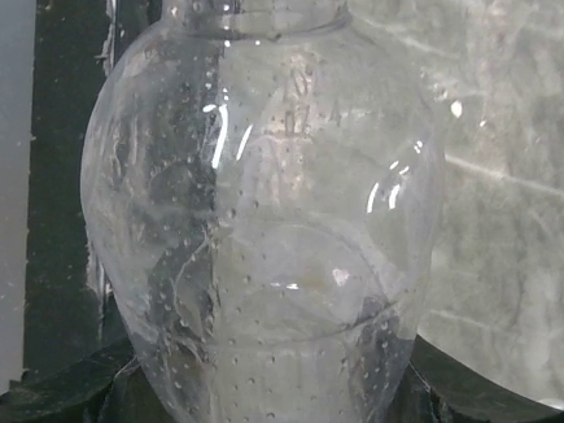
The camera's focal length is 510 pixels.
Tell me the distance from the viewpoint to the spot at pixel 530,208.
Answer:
25.1cm.
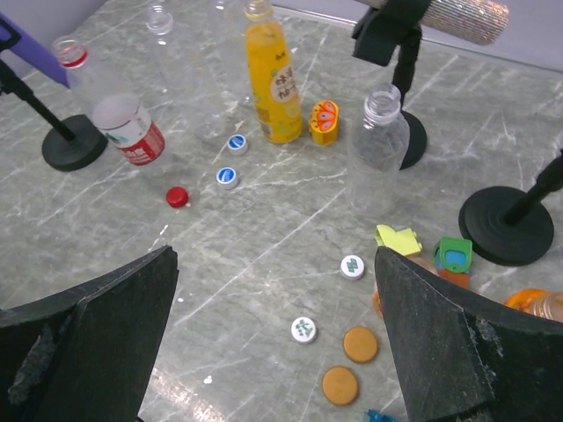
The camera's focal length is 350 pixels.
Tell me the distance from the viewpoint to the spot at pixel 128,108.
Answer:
43.2cm.
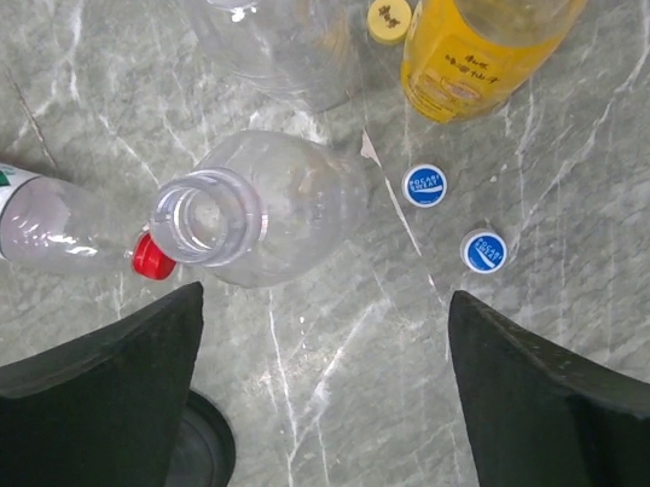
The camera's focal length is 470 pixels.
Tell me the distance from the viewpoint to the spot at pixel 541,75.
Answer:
31.1cm.
